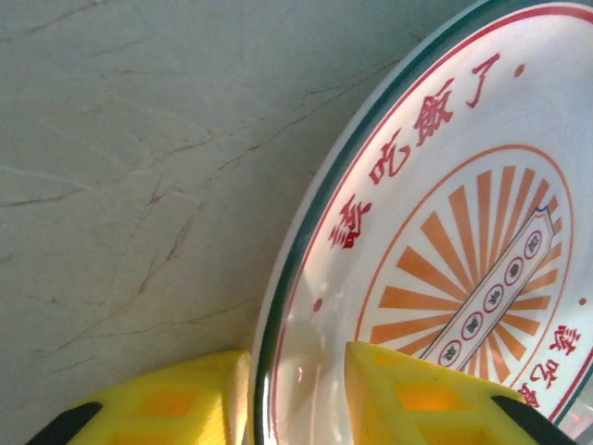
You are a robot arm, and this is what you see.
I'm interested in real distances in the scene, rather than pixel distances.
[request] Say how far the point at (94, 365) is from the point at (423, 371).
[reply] 2.6 in.
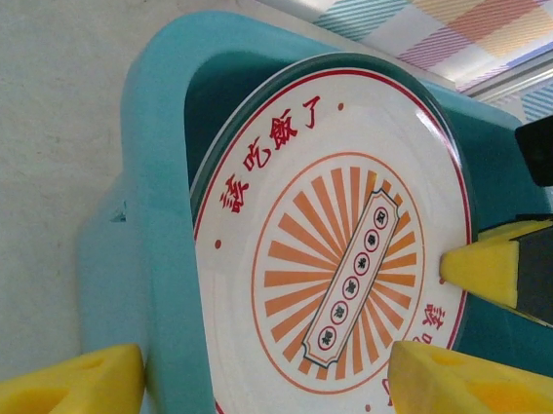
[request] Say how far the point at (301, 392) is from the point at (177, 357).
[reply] 3.5 in.
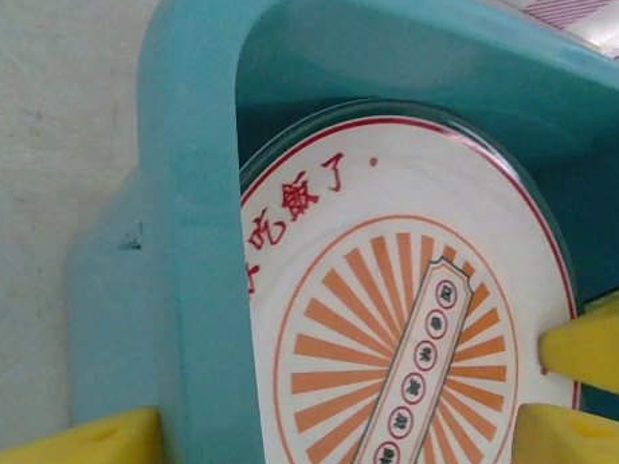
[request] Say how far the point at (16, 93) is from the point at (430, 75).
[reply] 7.5 in.
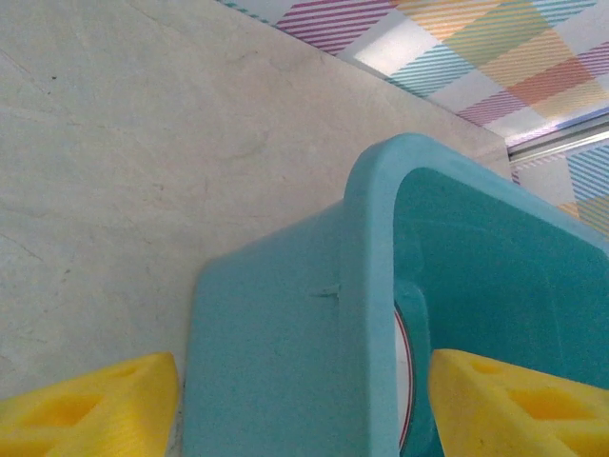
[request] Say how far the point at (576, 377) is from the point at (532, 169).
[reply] 21.4 in.
